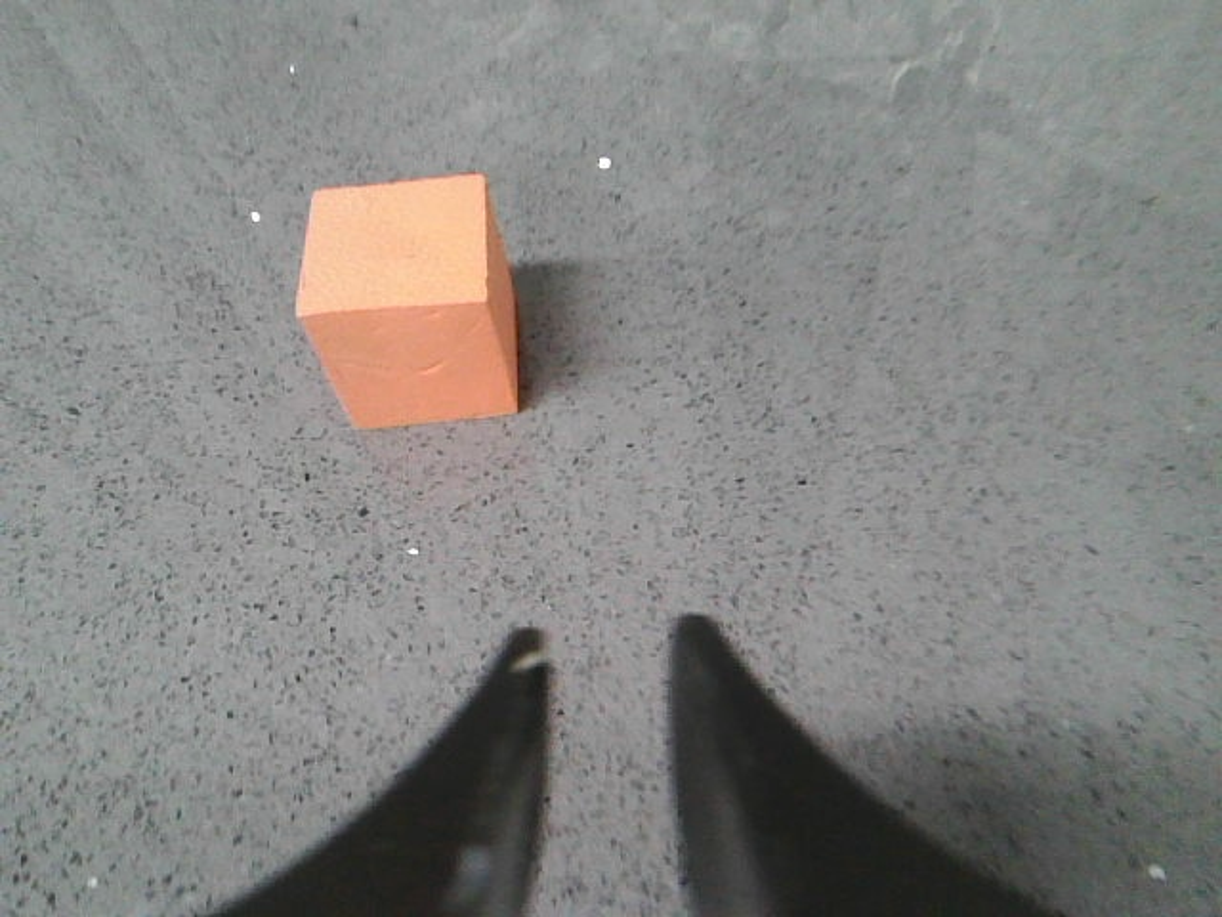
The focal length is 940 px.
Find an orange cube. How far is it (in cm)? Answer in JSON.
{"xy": [405, 295], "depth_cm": 29.3}
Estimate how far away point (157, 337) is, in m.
0.38
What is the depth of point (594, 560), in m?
0.30
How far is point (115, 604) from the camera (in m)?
0.31
